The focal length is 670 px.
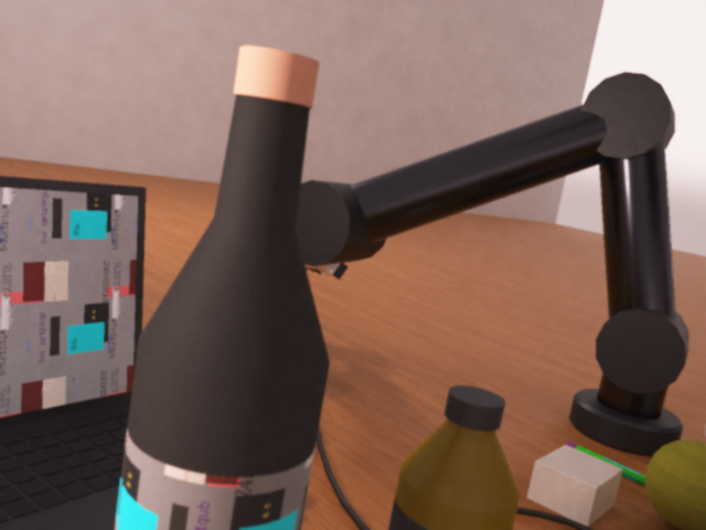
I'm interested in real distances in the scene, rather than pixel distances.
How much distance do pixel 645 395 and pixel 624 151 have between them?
273mm

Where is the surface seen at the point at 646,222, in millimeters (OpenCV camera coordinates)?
(325, -47, 744)

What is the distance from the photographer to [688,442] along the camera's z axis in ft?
1.945

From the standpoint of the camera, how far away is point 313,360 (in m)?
0.255

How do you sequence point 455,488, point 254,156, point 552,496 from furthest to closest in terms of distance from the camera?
1. point 552,496
2. point 455,488
3. point 254,156

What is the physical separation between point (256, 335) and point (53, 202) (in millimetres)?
386

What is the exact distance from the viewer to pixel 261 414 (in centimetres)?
24.0

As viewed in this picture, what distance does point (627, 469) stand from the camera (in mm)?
676

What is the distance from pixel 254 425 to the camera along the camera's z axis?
0.239 m

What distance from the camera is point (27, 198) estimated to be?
53.5 centimetres

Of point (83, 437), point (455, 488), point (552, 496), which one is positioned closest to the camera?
point (455, 488)

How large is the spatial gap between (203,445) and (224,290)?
0.180ft

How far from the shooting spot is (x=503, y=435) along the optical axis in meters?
0.734

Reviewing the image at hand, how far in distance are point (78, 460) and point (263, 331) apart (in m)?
0.336

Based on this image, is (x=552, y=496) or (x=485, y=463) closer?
(x=485, y=463)

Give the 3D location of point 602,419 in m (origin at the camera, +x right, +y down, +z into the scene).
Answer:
(0.280, 0.173, 0.755)

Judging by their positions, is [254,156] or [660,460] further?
[660,460]

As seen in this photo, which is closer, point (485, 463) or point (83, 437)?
point (485, 463)

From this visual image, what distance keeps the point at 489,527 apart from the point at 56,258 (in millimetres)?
409

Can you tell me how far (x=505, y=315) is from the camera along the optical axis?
1399 mm

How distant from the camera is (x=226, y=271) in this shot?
9.57 inches

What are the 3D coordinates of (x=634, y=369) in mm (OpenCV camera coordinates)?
(311, 115, 743)

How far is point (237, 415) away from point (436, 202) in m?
0.541
